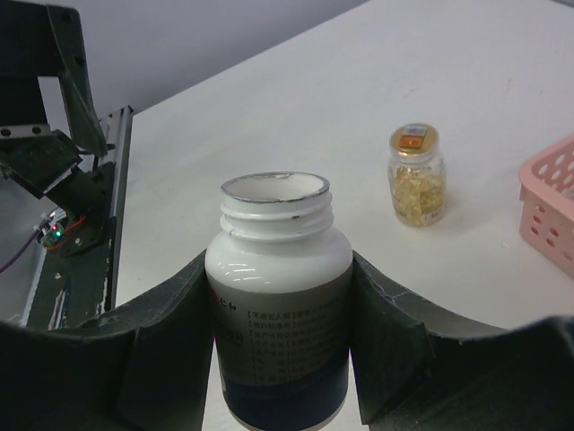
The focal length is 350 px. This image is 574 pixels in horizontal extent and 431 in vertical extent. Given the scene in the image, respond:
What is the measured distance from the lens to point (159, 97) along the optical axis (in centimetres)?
77.9

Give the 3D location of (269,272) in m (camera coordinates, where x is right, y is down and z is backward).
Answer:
(-0.005, 0.015, -0.098)

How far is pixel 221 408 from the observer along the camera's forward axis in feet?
0.983

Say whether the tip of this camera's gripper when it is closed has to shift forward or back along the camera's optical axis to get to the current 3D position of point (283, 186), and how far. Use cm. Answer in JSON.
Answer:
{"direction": "back", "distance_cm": 3.1}

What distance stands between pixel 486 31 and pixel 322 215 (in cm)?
55.6

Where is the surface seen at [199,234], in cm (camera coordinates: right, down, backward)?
(-11.0, 2.3, -44.1)

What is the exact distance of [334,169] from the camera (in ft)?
1.417

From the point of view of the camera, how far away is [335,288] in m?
0.104

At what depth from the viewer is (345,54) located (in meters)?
0.592

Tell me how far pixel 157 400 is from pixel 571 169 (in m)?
0.326

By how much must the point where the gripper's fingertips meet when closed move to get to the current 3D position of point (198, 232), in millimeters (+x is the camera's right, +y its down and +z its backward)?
(-110, 3, -296)

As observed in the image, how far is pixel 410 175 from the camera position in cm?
29.7

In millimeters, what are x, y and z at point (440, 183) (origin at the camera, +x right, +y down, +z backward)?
(135, -29, -306)

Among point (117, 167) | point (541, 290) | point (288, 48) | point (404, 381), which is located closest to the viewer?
point (404, 381)

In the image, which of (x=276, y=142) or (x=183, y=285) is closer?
(x=183, y=285)

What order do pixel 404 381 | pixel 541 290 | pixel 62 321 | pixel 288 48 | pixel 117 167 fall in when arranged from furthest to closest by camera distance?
1. pixel 288 48
2. pixel 117 167
3. pixel 62 321
4. pixel 541 290
5. pixel 404 381

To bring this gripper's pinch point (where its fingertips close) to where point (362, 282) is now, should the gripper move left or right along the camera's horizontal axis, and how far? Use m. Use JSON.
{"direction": "right", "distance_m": 0.026}

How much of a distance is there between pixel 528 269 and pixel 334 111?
322mm

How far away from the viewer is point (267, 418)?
11.3 cm

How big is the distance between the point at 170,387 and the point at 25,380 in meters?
0.045

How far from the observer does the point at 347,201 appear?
15.48 inches

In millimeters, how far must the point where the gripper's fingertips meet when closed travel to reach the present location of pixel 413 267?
209

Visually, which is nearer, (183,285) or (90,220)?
(183,285)

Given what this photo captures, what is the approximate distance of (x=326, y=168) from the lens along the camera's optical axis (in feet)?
1.437

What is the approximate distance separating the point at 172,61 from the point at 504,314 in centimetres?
73.9

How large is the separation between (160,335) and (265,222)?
0.127 feet

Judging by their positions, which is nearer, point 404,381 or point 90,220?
point 404,381
